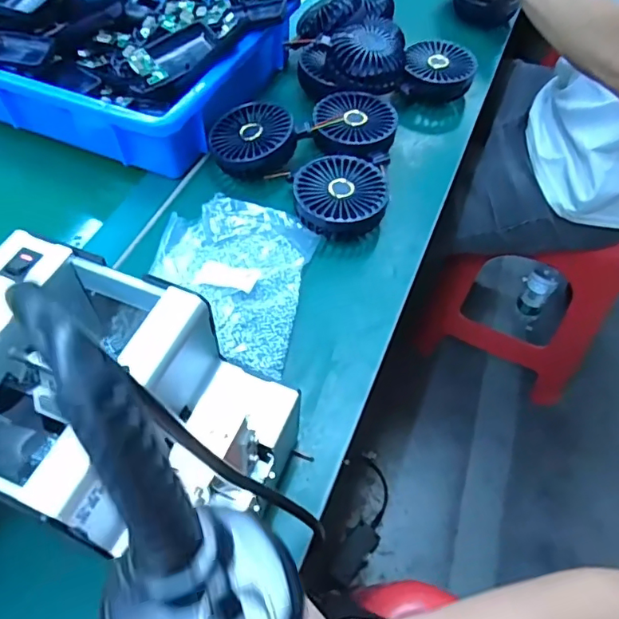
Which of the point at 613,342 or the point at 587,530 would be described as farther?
the point at 613,342

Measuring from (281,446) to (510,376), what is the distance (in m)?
0.915

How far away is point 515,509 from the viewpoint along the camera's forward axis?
106.3 centimetres

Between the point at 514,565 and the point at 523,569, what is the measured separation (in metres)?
0.018

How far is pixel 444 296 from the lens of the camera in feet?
3.783

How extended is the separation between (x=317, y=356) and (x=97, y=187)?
49.8 cm

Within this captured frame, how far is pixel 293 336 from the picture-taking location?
43.0cm

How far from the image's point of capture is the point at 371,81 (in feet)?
1.861

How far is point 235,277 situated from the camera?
435 millimetres

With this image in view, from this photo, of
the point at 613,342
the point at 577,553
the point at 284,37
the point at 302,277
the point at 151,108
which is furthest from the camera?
the point at 613,342

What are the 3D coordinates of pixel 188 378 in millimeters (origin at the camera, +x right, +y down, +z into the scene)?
(-69, 39, 300)

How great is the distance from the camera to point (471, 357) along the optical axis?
118.3 centimetres

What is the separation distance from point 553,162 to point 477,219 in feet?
0.440

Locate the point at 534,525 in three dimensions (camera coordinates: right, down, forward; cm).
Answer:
(45.0, 43.3, 105.2)

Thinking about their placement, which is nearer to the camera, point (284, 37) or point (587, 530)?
point (284, 37)

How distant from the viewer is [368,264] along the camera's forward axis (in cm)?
48.4

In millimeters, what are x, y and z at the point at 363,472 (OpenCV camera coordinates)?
(116, 353, 1134)

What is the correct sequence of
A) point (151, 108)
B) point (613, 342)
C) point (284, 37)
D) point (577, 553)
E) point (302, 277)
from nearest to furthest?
point (302, 277), point (151, 108), point (284, 37), point (577, 553), point (613, 342)

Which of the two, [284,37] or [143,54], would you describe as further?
[284,37]

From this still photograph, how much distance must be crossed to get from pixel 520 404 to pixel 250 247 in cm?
87.9

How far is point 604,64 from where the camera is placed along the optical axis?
54.2cm

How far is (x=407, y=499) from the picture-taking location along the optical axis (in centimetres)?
110.5

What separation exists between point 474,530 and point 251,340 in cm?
86.5
